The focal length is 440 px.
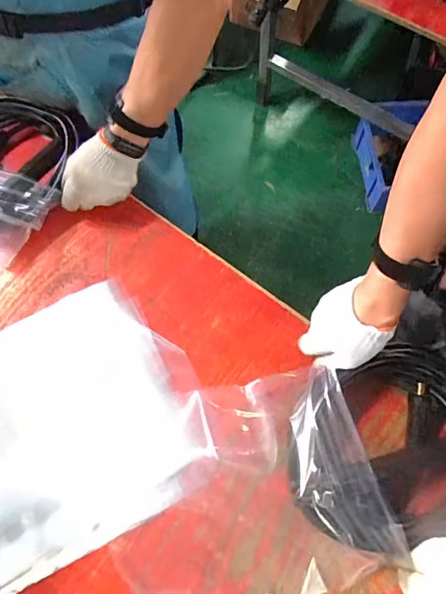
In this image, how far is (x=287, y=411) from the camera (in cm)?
60.0

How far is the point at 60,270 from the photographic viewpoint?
26.66 inches

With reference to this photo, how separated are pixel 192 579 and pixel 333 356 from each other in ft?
0.98

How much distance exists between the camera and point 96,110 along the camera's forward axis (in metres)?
0.63

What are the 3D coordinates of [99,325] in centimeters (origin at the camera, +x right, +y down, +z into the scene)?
(-17.2, 3.4, 64.2)

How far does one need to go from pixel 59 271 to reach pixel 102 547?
0.36 metres

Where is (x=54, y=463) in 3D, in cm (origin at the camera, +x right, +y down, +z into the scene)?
(-20.3, 19.6, 58.5)

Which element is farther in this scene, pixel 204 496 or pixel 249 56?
pixel 249 56

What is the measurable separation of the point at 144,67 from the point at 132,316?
1.093 feet

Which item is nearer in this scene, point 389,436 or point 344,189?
point 389,436

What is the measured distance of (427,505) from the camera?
53.7cm

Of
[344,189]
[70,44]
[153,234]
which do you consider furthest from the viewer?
[344,189]

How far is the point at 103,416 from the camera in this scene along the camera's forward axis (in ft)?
2.00

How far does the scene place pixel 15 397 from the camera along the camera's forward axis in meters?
0.60

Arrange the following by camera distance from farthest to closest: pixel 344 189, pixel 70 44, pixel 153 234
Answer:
pixel 344 189 > pixel 153 234 > pixel 70 44

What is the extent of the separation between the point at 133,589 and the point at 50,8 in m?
0.68

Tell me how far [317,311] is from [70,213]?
40.1cm

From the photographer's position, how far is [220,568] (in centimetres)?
56.3

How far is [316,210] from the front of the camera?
1561mm

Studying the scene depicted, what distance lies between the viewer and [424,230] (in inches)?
16.44

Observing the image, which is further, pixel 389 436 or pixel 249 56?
pixel 249 56

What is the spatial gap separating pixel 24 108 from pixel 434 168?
0.62 meters

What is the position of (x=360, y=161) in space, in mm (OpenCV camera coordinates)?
(529, -526, 1629)
